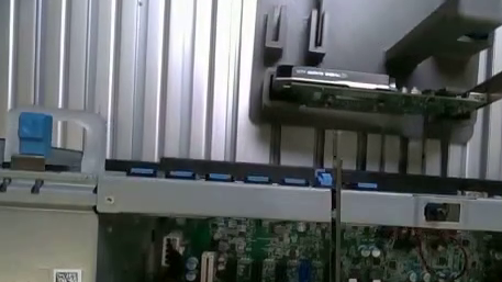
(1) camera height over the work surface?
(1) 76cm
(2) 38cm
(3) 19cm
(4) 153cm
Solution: 2
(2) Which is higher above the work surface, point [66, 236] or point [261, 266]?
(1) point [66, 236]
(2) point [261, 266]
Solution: 1
